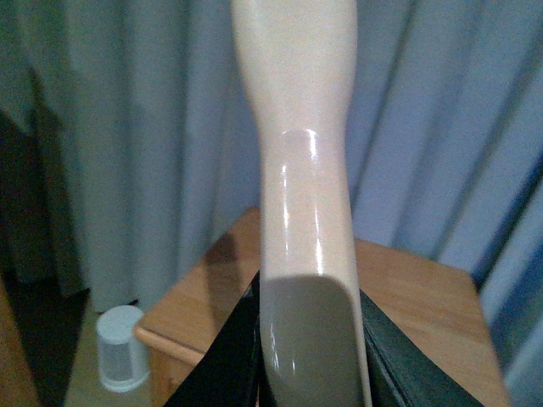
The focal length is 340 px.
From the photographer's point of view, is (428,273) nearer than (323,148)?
No

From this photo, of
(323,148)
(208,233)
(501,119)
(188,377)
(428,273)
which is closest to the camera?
(188,377)

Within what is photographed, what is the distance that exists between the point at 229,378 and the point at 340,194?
4.8 cm

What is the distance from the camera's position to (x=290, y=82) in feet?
0.299

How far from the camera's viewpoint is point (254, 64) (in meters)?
0.096

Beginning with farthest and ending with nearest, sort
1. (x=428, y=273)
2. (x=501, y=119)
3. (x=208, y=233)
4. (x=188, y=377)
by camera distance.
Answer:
(x=208, y=233), (x=428, y=273), (x=501, y=119), (x=188, y=377)

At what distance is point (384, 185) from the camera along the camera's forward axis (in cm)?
65.0

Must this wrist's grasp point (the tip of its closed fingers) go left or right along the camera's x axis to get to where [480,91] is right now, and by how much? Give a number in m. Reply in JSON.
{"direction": "right", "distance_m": 0.317}

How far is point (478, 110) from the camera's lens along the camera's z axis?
1.744 feet

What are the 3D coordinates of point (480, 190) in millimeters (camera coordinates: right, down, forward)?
(352, -29, 565)

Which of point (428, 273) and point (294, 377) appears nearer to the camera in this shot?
point (294, 377)

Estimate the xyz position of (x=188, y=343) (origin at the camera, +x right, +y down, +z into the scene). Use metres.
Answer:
(-0.110, 0.181, 0.447)

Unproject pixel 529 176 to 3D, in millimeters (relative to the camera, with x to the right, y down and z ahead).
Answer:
(406, -48, 527)

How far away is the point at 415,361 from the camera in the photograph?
6.6cm

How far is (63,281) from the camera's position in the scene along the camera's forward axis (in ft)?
2.882

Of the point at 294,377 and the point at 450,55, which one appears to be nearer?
the point at 294,377

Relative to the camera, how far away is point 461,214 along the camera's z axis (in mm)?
595

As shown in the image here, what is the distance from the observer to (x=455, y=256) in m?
0.623

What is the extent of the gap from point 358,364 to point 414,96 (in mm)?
592

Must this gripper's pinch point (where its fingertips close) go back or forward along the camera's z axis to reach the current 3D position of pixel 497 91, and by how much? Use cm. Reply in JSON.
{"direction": "forward", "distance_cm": 41.0}

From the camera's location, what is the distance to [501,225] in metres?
0.573

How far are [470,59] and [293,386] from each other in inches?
23.84

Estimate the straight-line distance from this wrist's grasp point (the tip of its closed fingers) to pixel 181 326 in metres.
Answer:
0.423

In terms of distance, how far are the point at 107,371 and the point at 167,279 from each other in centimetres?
23.8

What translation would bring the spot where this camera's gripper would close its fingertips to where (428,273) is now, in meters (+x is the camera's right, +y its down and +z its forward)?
(0.292, 0.104, 0.543)

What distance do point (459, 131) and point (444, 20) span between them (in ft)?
0.575

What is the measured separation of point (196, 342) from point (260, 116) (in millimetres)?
422
